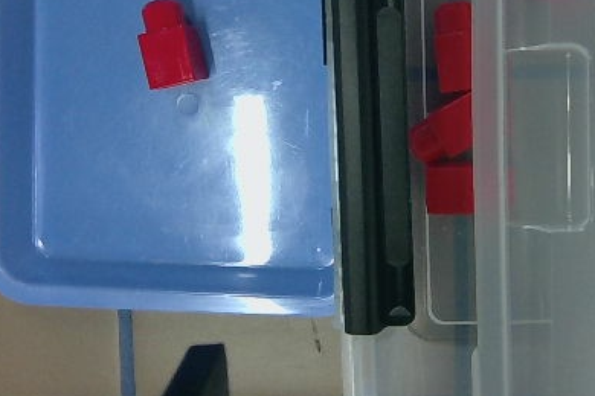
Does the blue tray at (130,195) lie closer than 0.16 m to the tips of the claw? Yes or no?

no

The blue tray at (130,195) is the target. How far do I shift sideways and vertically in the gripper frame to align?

0.193 m left, 0.046 m down

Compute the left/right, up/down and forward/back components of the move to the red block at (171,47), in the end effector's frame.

0.156 m left, 0.059 m up, 0.316 m forward

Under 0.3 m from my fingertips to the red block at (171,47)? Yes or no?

no

